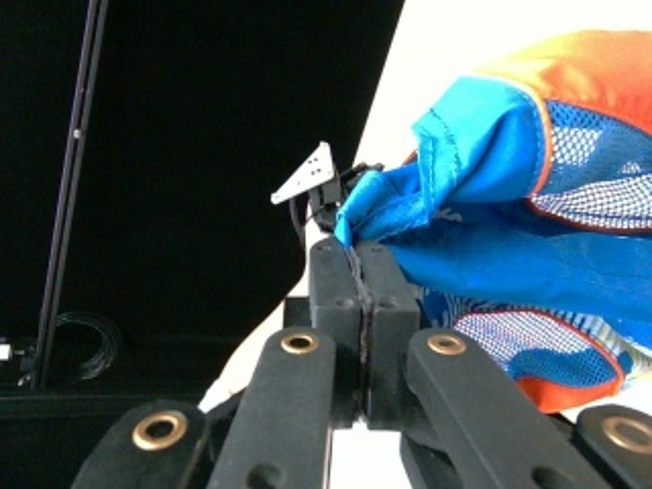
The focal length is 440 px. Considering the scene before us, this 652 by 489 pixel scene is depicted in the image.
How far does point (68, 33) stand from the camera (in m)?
0.98

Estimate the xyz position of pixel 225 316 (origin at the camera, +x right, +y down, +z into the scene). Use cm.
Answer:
(-35.2, 25.1, 152.7)

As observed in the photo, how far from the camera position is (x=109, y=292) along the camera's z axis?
4.308 ft

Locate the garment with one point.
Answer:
[579, 235]

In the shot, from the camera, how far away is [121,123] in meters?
1.12

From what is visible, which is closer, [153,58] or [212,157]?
[153,58]

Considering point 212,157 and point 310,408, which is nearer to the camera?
point 310,408

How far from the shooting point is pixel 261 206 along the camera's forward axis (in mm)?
1388

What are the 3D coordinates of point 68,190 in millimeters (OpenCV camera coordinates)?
(-656, -138, 1094)

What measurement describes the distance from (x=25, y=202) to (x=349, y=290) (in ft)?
4.19

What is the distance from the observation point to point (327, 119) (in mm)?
1335

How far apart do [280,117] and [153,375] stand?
0.93 metres

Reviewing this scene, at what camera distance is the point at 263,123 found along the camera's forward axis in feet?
4.16

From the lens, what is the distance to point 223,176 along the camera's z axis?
1293mm

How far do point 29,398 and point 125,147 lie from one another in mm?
752

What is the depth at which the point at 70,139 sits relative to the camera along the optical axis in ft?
3.44

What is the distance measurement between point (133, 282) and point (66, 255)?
0.674 ft
